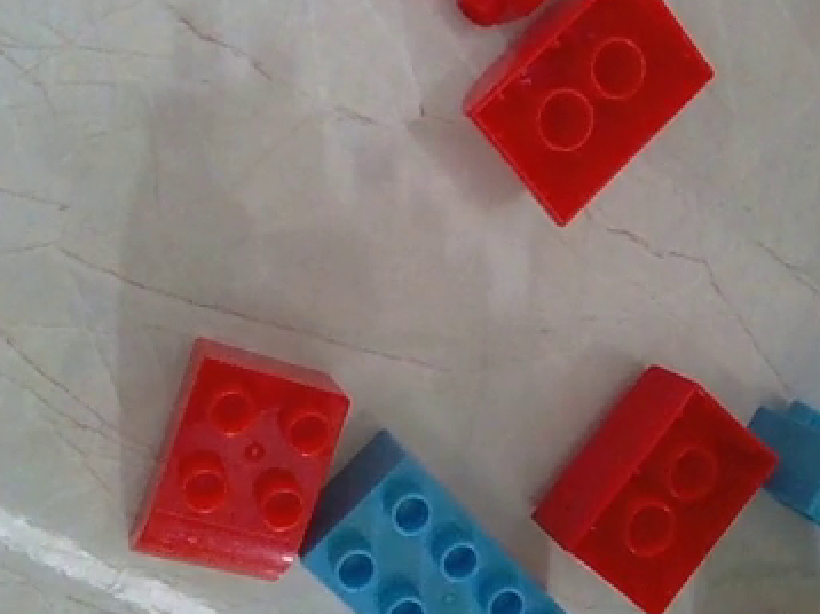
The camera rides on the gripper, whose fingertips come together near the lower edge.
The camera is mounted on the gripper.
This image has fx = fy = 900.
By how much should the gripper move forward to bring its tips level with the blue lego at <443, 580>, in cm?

roughly 7.8 cm

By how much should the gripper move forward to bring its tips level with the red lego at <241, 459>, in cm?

roughly 7.6 cm

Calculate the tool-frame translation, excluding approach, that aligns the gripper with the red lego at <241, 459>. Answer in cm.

3.1 cm to the left, then 4.0 cm down

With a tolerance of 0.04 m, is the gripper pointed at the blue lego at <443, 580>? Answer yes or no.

no

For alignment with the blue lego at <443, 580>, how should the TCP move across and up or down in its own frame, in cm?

1.0 cm to the right, then 7.5 cm down

